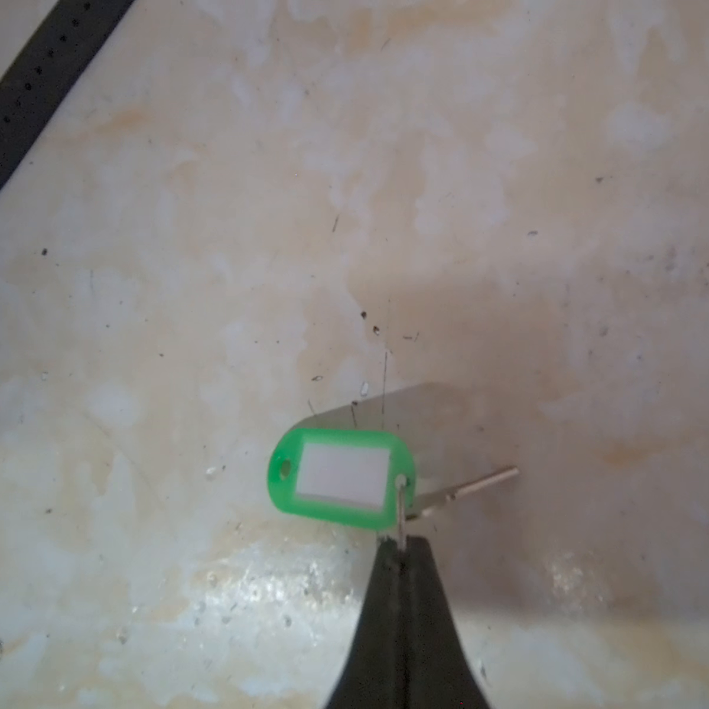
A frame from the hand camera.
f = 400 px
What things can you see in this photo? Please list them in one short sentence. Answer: I can see a green tag with a white label, a small metal key, dark gripper jaws and part of a black strip with holes, all over a mottled beige surface.
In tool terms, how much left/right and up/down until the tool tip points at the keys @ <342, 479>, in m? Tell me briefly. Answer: Translate 0.014 m to the left and 0.015 m up.
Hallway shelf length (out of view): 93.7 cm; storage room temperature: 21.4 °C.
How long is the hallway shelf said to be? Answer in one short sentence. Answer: The hallway shelf is said to be 93.7 cm long.
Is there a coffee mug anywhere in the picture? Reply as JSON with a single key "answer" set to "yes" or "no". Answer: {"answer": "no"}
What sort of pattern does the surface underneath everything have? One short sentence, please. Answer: It has a cloudy, marble-like mottling of beige and pale tones, dotted with small dark specks.
